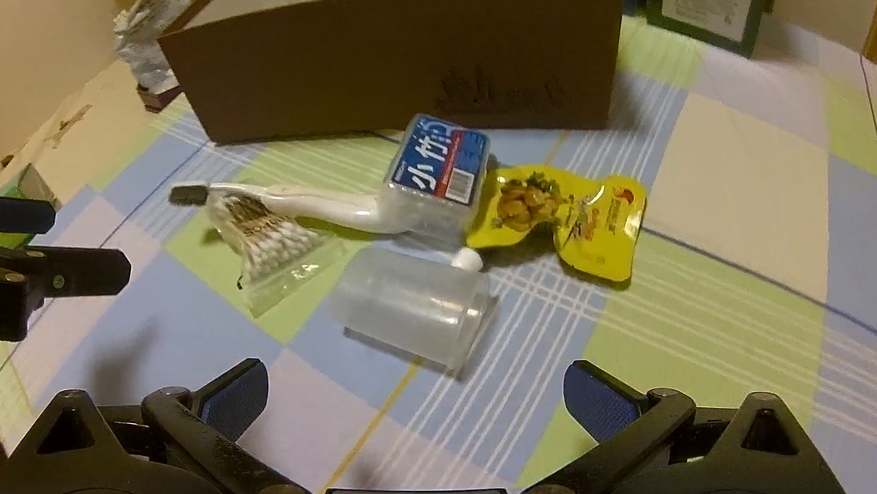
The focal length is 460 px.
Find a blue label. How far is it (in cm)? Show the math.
Pixel: (442, 156)
Opposite edges: (402, 146), (483, 173)
Apparent size = sqrt((483 - 402)^2 + (173 - 146)^2) = 85 px
Physical size: about 5.1 cm
Depth = focal length * physical size / apparent size = 460 * 5.1 / 85 = 27.6 cm
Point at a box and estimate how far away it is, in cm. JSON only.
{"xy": [476, 18], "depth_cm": 25.4}
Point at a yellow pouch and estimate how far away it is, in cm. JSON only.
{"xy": [595, 218], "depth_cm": 26.4}
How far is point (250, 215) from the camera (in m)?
0.28
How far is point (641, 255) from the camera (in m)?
0.25
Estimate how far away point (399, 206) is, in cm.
25.4
